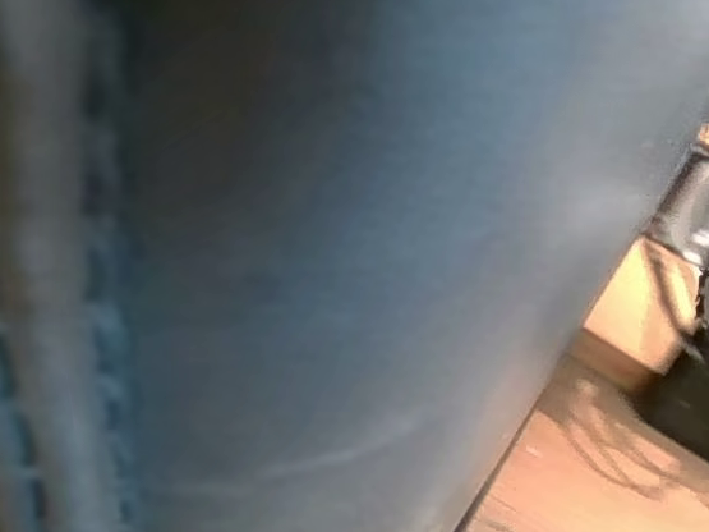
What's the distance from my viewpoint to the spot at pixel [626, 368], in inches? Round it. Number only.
37
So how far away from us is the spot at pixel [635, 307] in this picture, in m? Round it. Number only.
0.93
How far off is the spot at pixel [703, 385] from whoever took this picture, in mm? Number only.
945
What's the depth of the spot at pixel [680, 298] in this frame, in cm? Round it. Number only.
91
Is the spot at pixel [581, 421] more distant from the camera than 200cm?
no
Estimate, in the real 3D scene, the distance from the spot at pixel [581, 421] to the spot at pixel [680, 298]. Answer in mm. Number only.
212
